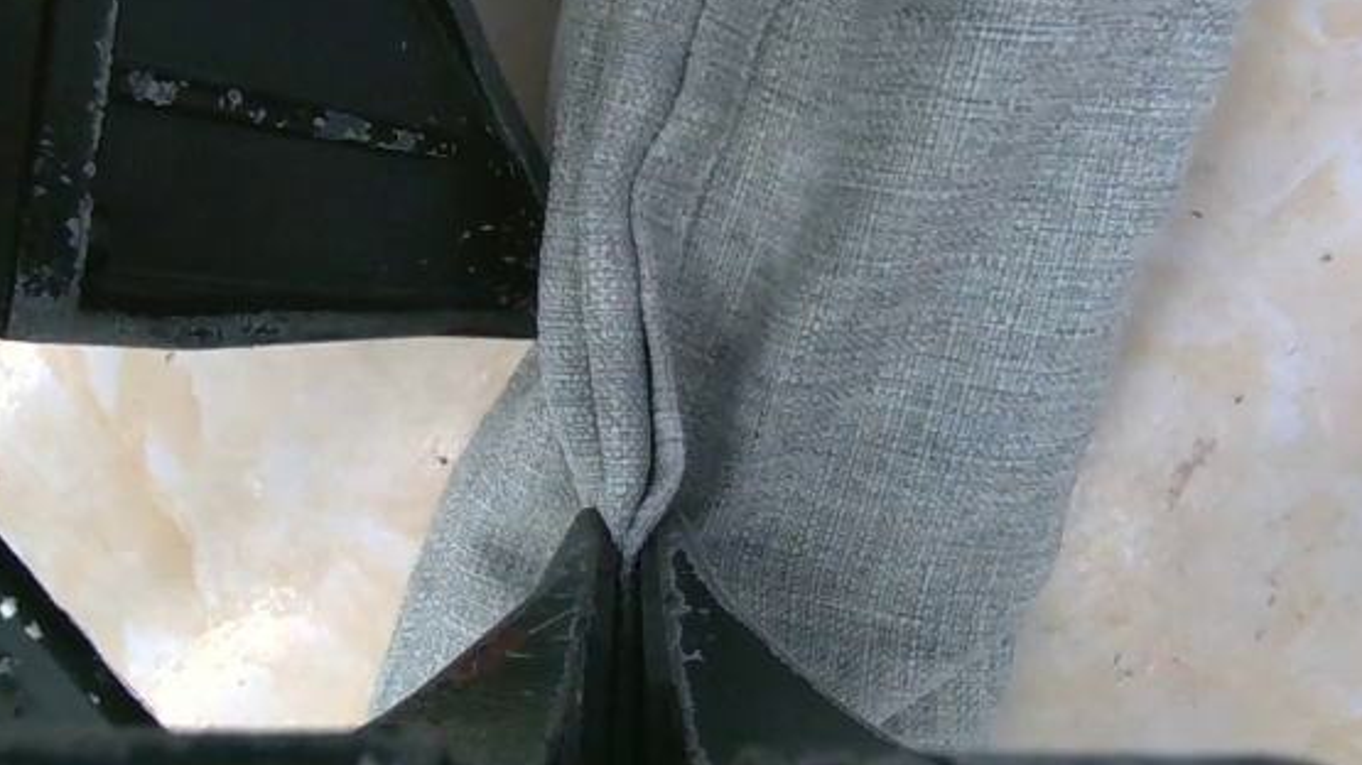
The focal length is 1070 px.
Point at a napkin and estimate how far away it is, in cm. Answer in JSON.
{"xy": [899, 155], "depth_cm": 13.6}
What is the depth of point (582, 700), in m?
0.085
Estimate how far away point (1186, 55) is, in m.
0.130
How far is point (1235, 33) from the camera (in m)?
0.129
